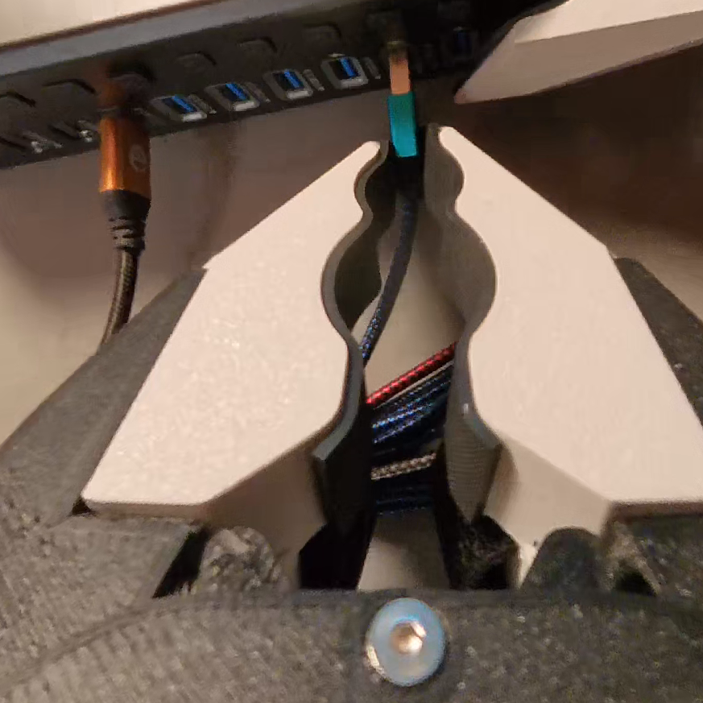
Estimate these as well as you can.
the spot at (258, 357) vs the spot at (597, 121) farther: spot at (597, 121)
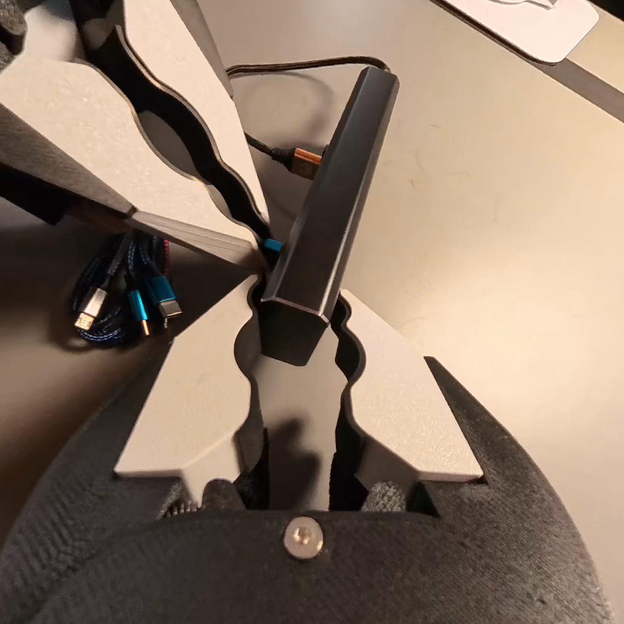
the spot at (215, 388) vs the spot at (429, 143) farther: spot at (429, 143)
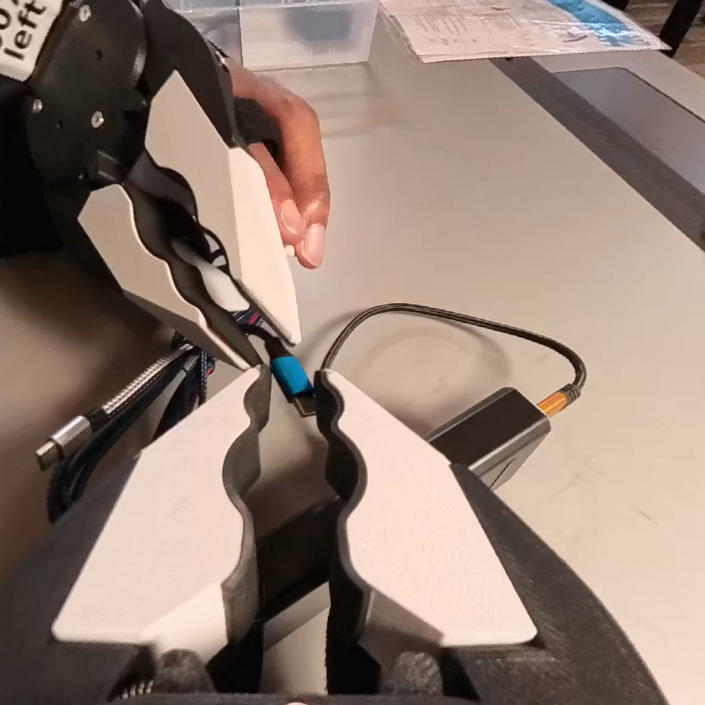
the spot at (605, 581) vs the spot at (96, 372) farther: spot at (96, 372)
